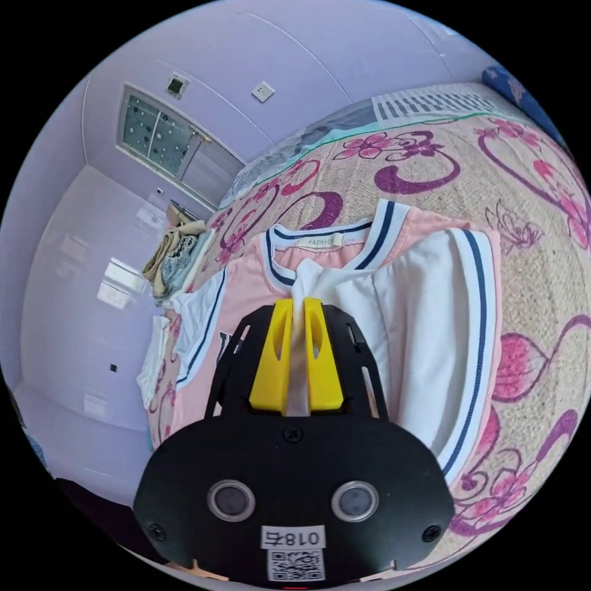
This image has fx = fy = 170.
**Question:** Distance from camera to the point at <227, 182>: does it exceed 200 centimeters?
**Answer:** no

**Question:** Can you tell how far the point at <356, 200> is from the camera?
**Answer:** 21.9 centimeters

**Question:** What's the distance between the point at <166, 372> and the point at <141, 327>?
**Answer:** 218.3 centimeters

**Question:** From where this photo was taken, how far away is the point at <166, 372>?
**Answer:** 48.1 centimeters

